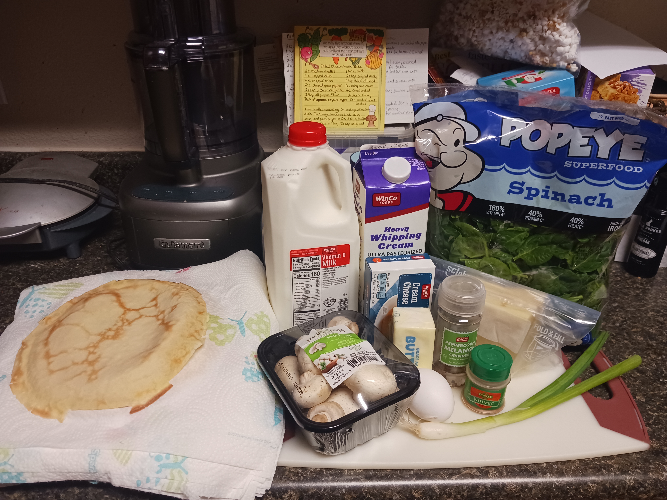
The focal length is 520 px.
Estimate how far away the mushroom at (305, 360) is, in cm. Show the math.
Edges: (297, 340), (311, 380)
Actual span ≈ 4.3 cm
Apparent span = √((311 - 297)² + (380 - 340)²) = 42 px
Distance = focal length · actual span / apparent span = 520 · 4.3 / 42 = 53.2 cm
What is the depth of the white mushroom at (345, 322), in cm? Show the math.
Edges: (328, 322), (358, 330)
Actual span ≈ 3.5 cm
Apparent span = √((358 - 328)² + (330 - 322)²) = 31 px
Distance = focal length · actual span / apparent span = 520 · 3.5 / 31 = 58.7 cm
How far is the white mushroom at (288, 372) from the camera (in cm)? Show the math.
Edges: (290, 355), (290, 393)
Actual span ≈ 3.7 cm
Apparent span = 393 - 355 = 38 px
Distance = focal length · actual span / apparent span = 520 · 3.7 / 38 = 50.6 cm
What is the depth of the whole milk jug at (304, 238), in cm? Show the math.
Edges: (306, 122), (311, 319)
Actual span ≈ 23.4 cm
Apparent span = √((311 - 306)² + (319 - 122)²) = 197 px
Distance = focal length · actual span / apparent span = 520 · 23.4 / 197 = 61.8 cm
